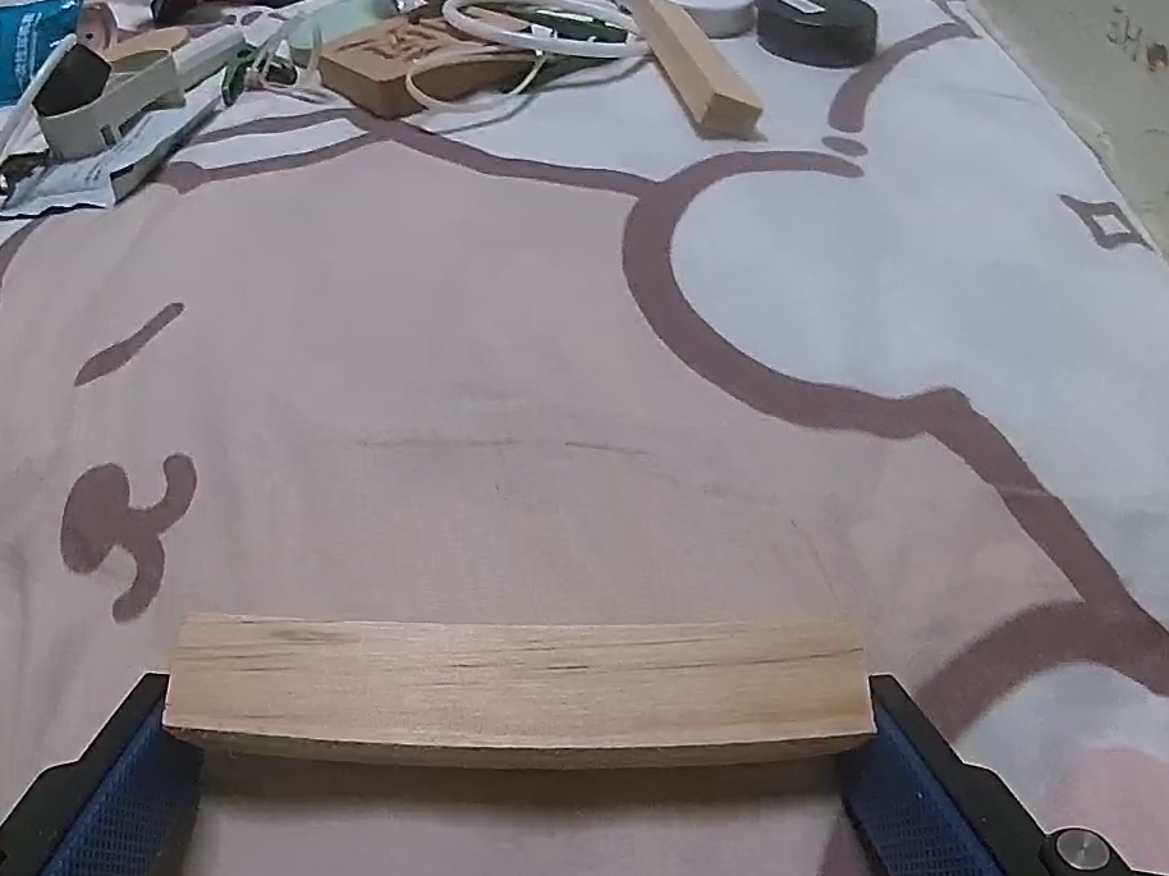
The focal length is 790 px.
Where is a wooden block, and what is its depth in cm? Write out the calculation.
Position in the image: (516, 686)
Opposite edges: (517, 769), (519, 626)
Span in pixels = √((519 - 517)² + (769 - 626)²) = 143 px
Actual span ≈ 1.9 cm
Distance = focal length × actual span / span in pixels = 790 × 1.9 / 143 = 10.5 cm
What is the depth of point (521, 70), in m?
0.253
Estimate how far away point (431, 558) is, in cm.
13.3
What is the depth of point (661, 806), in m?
0.103
